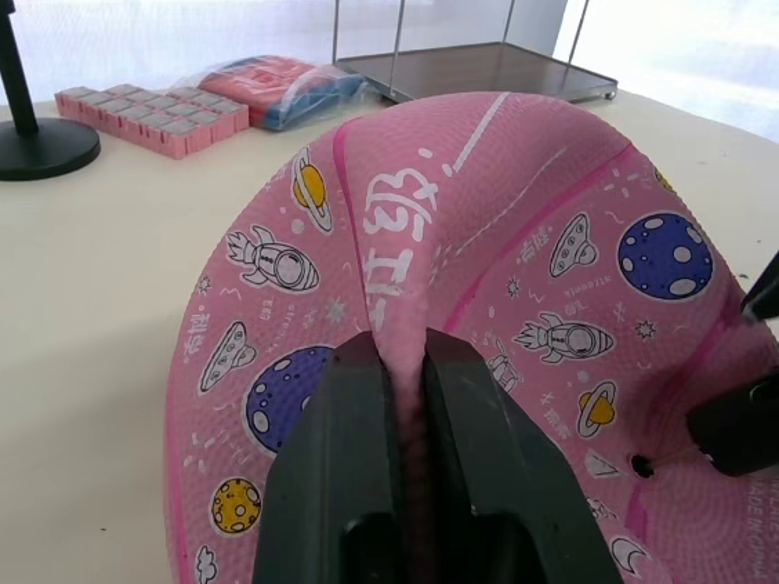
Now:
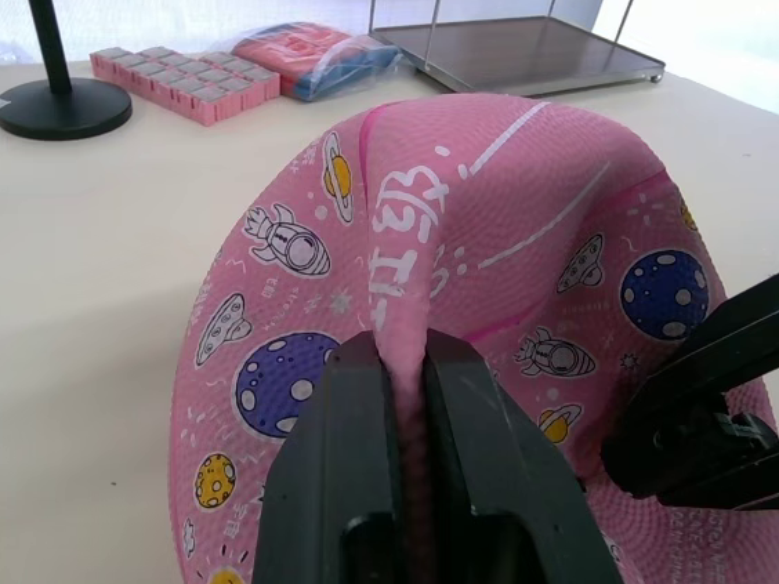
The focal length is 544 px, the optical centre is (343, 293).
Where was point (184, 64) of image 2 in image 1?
[151, 100]
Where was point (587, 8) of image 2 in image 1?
[539, 34]
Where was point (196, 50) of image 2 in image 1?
[163, 86]
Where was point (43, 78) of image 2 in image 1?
[8, 119]
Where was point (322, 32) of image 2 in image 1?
[287, 64]
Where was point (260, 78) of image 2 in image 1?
[229, 110]
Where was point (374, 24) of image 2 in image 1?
[338, 54]
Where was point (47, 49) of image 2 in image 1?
[11, 89]
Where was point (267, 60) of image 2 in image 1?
[234, 92]
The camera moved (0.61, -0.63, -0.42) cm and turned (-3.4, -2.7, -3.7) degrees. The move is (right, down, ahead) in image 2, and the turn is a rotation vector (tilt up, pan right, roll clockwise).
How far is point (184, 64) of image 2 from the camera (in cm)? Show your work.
Match in image 1: (151, 100)
Lens distortion: small
Corrected for the turn = (151, 100) rotated by (3.4, 2.7, 3.7) degrees = (189, 55)
Disparity in y = 55 - 64 = -9 px, too small to triangulate
Depth by eye: about 50.1 cm
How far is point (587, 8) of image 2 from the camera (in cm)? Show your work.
Match in image 1: (539, 34)
Lens distortion: small
Corrected for the turn = (539, 34) rotated by (3.4, 2.7, 3.7) degrees = (593, 3)
Disparity in x = 593 - 587 = 6 px, too small to triangulate
Depth by eye: about 81.8 cm
